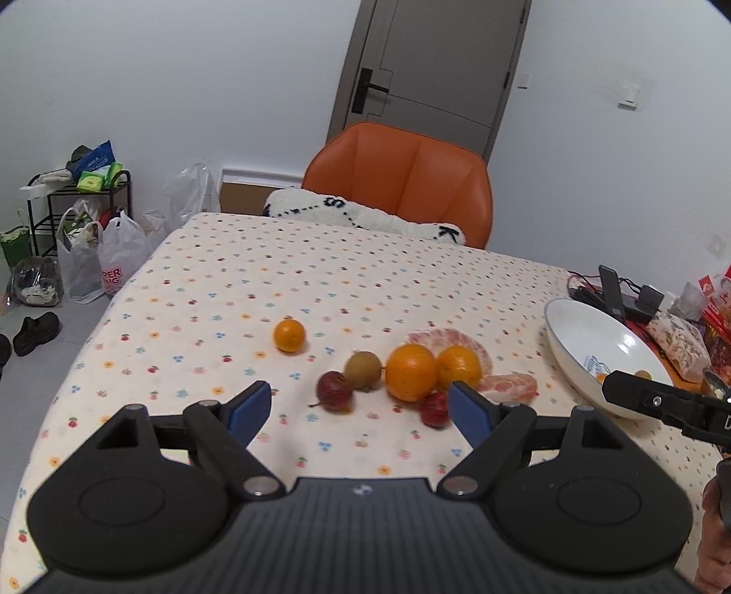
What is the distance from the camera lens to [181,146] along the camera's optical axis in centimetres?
139.3

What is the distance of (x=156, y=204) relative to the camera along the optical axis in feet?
4.991

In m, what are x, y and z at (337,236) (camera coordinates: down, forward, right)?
(-0.099, 0.482, -0.035)

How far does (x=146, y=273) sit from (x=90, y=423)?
0.189 meters

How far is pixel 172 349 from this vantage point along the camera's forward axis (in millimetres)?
229

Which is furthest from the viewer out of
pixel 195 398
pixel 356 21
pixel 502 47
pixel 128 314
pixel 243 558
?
pixel 502 47

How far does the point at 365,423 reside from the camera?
0.724 ft

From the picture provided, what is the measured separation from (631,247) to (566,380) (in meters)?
0.931

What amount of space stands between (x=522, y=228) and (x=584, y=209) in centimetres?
38.6

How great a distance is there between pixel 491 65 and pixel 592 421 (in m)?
1.975

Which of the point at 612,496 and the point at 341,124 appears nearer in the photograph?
the point at 612,496

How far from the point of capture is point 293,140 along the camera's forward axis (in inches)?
59.58

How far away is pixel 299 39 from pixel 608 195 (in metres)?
1.491

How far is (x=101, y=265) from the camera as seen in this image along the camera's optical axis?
112.2 centimetres

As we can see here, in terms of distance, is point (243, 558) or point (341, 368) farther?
point (341, 368)

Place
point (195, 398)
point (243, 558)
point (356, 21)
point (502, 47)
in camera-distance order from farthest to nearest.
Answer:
point (502, 47), point (356, 21), point (195, 398), point (243, 558)

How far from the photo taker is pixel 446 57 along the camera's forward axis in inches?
53.54

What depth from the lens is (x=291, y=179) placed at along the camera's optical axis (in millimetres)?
1602

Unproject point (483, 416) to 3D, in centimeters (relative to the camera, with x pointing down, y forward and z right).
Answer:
(3.8, 10.7, 4.1)

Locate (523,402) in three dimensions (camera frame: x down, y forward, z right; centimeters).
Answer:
(8.0, 25.2, 13.4)

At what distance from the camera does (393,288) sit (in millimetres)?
390

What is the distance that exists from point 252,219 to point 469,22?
171.4 cm

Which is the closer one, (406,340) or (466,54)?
(406,340)
